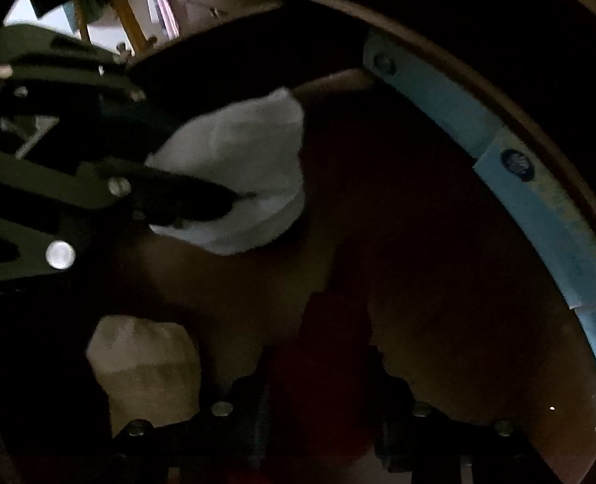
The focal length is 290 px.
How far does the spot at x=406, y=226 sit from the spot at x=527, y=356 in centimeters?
10.2
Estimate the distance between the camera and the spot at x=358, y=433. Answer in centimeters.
7.8
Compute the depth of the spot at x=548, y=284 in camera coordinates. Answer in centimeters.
12.5
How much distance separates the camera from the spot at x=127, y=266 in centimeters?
14.0
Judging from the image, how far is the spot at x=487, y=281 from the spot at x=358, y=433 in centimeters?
10.6
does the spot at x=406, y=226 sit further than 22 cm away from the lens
No
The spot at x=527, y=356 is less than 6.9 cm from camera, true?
No
